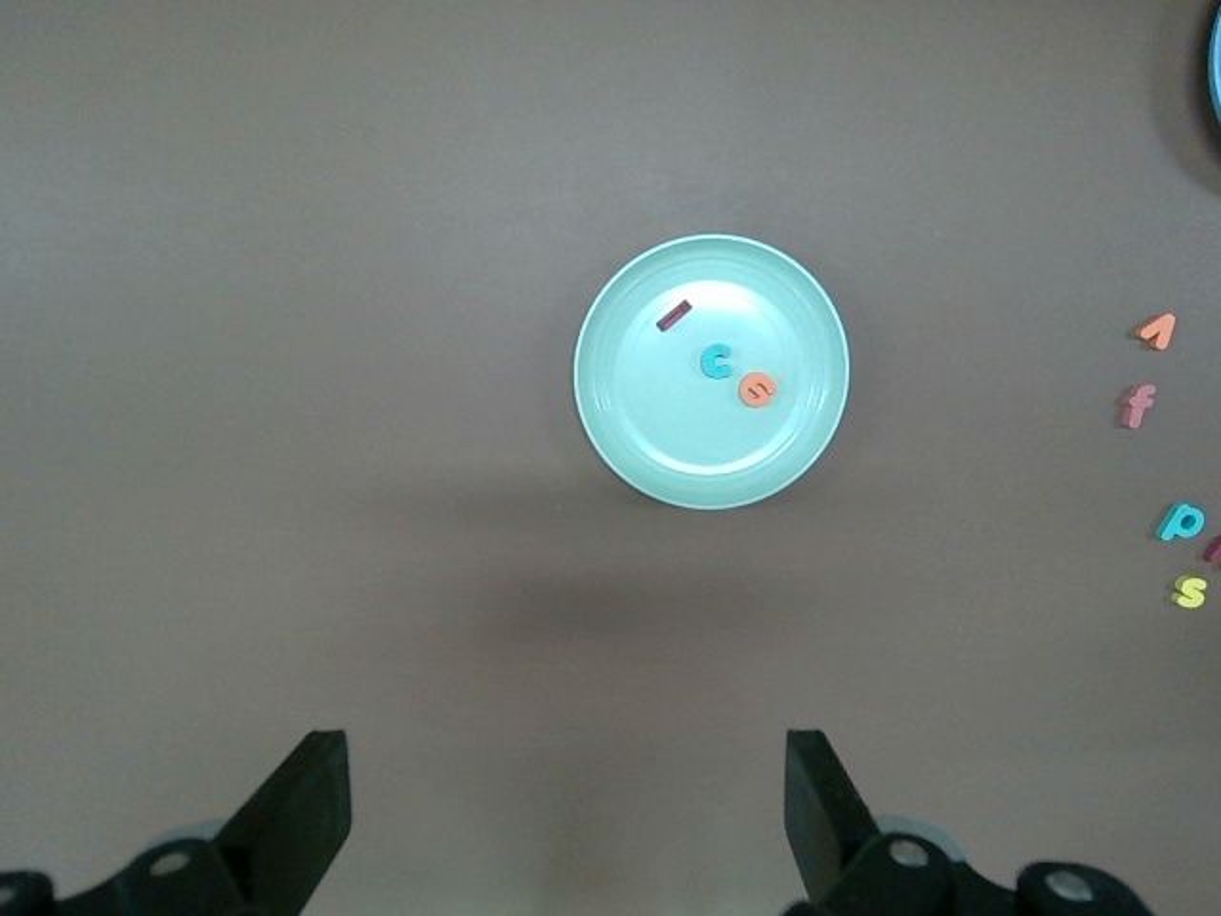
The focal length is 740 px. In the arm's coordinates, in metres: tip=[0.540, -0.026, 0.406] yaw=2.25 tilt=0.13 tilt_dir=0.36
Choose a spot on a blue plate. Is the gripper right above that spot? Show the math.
Blue plate: at (710, 310)
Spot straight below the gripper: (624, 437)
Error right in the picture ~ 0.064 m
Error up in the picture ~ 0.092 m
Picture right, in the arm's axes = (cos(yaw), sin(yaw)) = (cos(2.25), sin(2.25)) = (-0.628, 0.778)
Picture up, in the arm's axes = (-sin(yaw), cos(yaw)) = (-0.778, -0.628)
Move = error right * picture right + error up * picture up = 0.064 * (-0.628, 0.778) + 0.092 * (-0.778, -0.628) = (-0.112, -0.008) m
Target = tip + move = (0.540, -0.026) + (-0.112, -0.008) = (0.428, -0.034) m
Distance to move = sqrt((-0.112)**2 + (-0.008)**2) = 0.112 m
Lined up (within 0.02 m)? 0.112 >= 0.02, so no
